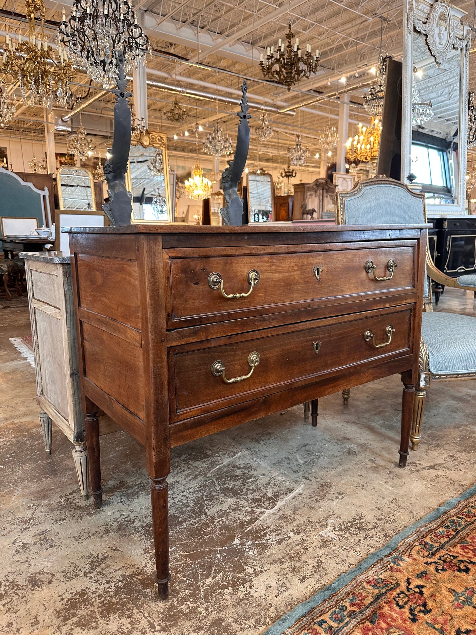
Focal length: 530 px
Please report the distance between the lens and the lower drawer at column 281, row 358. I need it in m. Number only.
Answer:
1.63
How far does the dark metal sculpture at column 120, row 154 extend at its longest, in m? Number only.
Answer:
0.52
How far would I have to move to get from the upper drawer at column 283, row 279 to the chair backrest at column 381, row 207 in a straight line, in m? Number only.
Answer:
0.95
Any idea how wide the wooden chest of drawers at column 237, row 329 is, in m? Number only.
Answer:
1.08
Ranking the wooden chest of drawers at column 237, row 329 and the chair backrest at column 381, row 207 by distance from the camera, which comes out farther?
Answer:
chair backrest
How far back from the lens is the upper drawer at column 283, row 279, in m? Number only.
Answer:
1.59
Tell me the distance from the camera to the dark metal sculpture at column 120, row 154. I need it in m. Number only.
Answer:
1.60
